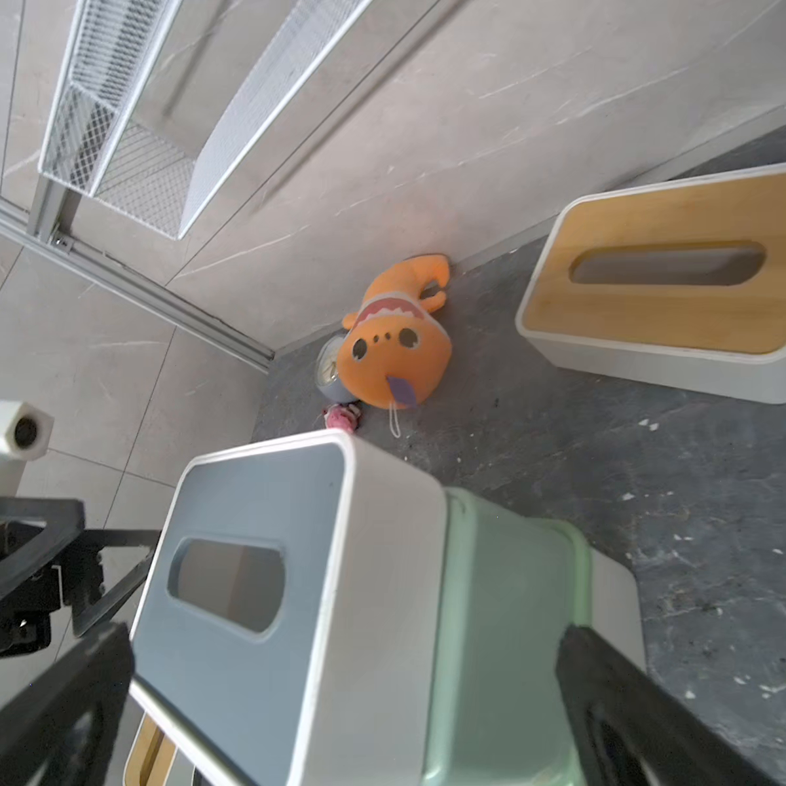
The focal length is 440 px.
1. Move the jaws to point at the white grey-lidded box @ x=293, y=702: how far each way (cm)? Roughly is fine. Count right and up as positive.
-2, -7
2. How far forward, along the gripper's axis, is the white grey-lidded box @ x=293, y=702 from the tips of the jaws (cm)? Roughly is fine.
3
